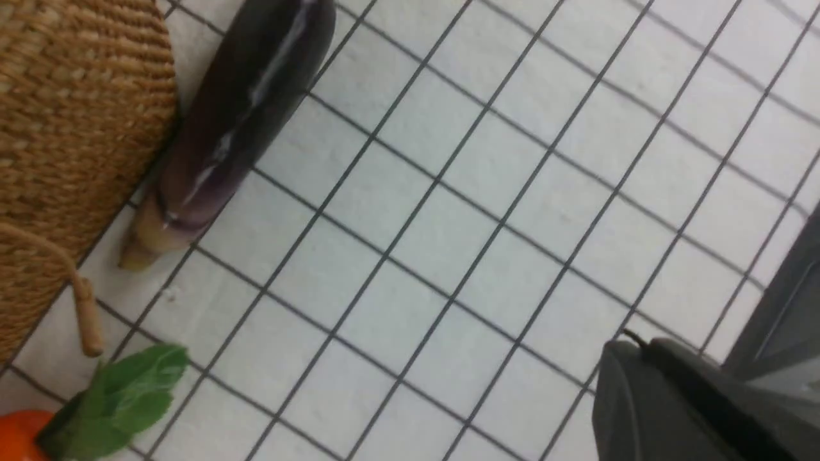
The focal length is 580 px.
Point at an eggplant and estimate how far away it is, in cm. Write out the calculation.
Pixel: (237, 109)
Edge pixels: (186, 112), (264, 152)
Span in the image = sqrt((264 - 186)**2 + (152 - 112)**2) = 88 px
Physical span ~ 3.9 cm
Depth = focal length * physical span / span in the image = 580 * 3.9 / 88 = 25.7 cm
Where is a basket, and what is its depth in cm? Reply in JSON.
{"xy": [70, 115], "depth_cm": 19.9}
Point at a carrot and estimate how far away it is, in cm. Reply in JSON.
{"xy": [16, 435], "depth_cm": 24.3}
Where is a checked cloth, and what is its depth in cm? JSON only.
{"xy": [461, 256], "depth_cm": 29.1}
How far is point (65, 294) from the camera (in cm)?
27.9
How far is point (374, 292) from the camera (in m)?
0.287
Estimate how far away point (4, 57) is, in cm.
16.9
